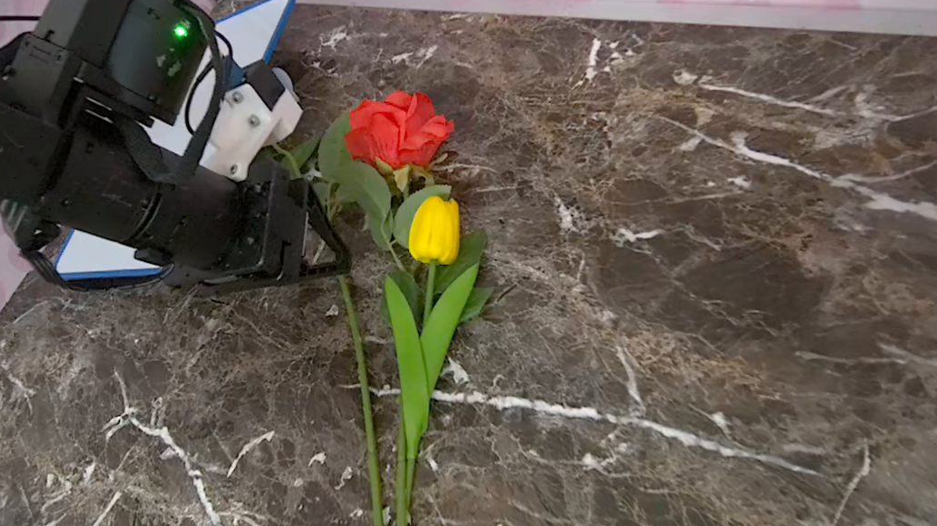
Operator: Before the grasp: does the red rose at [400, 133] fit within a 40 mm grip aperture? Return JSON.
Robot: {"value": false}
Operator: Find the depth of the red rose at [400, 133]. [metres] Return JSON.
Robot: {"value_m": 0.448}
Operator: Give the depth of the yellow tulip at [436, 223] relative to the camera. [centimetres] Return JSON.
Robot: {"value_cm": 41.4}
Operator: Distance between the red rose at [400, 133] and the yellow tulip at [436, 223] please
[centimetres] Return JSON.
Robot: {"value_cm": 7.7}
